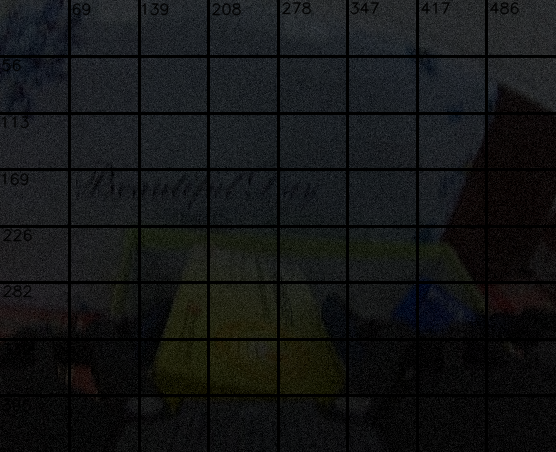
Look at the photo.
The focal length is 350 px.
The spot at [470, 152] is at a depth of 278 mm.
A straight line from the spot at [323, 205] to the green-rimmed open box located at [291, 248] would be 41 mm long.
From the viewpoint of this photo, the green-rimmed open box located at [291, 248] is 270 mm away.
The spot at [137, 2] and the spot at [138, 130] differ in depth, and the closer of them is the spot at [137, 2].
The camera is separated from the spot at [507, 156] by 295 mm.
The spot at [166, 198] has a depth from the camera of 231 mm.
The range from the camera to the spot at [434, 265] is 312 mm.
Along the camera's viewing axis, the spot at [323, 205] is 269 mm out.
